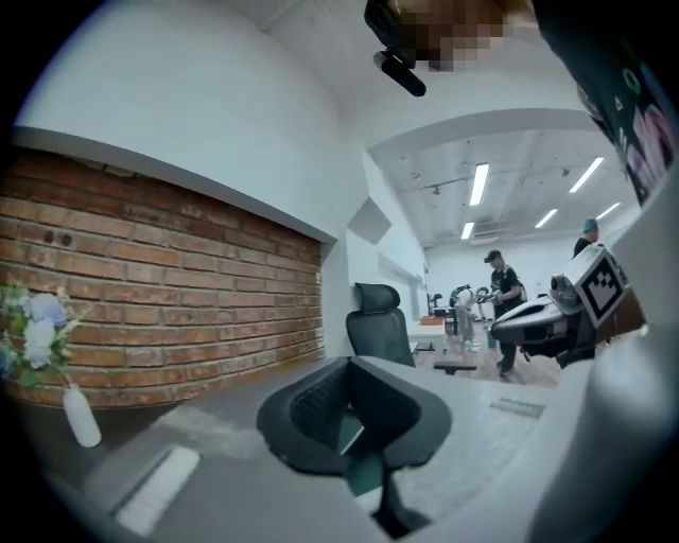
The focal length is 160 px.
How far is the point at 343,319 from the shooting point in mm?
794

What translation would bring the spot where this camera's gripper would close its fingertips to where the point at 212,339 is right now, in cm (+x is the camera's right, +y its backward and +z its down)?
(-43.5, -30.4, 15.5)

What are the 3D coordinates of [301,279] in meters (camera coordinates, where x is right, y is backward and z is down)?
(-0.211, -0.784, 0.017)

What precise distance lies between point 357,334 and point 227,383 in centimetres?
53.2

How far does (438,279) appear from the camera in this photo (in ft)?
13.268

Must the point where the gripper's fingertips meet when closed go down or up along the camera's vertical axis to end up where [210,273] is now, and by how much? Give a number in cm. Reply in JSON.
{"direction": "up", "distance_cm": 6.4}

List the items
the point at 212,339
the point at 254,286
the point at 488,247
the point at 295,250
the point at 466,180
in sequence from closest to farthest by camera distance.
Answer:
the point at 212,339 < the point at 254,286 < the point at 295,250 < the point at 466,180 < the point at 488,247

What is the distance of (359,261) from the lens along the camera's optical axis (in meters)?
0.905

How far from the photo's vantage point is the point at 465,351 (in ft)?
7.608

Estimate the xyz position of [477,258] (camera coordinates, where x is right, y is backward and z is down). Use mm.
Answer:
(3693, -3626, -497)

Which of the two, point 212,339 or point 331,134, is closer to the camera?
point 212,339

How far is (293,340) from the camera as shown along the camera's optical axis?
68.7 cm

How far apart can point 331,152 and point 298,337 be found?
1159 mm

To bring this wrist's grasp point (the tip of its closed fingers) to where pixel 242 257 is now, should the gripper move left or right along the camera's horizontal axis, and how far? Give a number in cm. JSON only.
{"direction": "left", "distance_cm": 39.2}

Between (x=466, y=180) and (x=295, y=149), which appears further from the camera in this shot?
(x=466, y=180)

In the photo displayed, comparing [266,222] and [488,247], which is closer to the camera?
[266,222]

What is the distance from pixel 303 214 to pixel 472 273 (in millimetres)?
4753

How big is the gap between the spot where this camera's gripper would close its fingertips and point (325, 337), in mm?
798

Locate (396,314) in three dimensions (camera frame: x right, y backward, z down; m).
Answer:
(0.316, -0.921, 0.231)

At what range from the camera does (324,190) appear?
80.4 cm

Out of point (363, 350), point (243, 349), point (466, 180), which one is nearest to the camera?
point (243, 349)

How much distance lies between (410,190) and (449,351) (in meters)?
3.037

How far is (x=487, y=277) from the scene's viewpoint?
3469 mm

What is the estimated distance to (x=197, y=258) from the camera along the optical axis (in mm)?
408

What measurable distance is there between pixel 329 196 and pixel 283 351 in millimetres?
827

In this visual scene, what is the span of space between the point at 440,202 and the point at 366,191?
9.815 feet

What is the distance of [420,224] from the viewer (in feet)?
12.212
